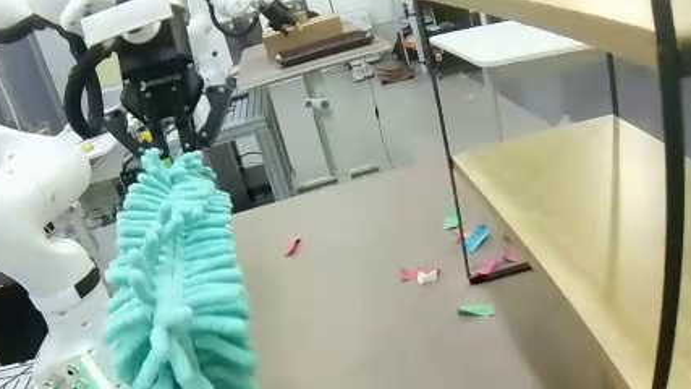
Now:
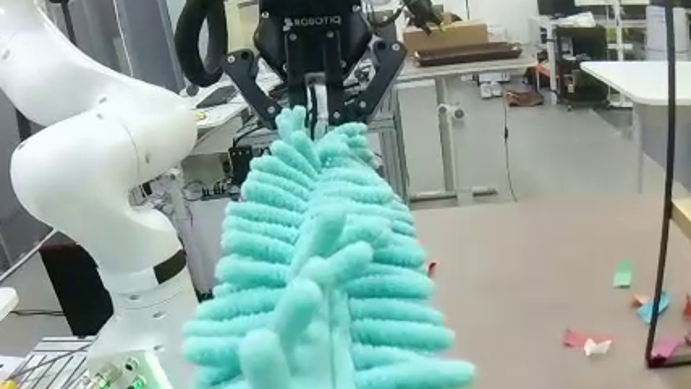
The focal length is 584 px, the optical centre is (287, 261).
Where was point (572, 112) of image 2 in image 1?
[442, 79]
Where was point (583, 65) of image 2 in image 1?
[433, 38]
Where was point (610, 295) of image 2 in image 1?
[441, 237]
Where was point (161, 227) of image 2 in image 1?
[74, 251]
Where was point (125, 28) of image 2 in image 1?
[2, 72]
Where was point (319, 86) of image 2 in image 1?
[171, 127]
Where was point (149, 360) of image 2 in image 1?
[86, 363]
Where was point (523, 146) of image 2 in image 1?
[395, 121]
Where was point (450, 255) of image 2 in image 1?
[312, 230]
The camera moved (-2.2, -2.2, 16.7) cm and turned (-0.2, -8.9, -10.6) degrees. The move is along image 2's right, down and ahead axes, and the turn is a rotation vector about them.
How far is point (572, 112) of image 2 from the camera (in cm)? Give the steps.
Same point in image 1: (442, 79)
Lens distortion: too large to triangulate
Depth by eye ≈ 430.3 cm
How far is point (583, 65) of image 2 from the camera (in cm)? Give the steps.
Same point in image 1: (433, 38)
Lens distortion: too large to triangulate
Depth by eye ≈ 170.5 cm
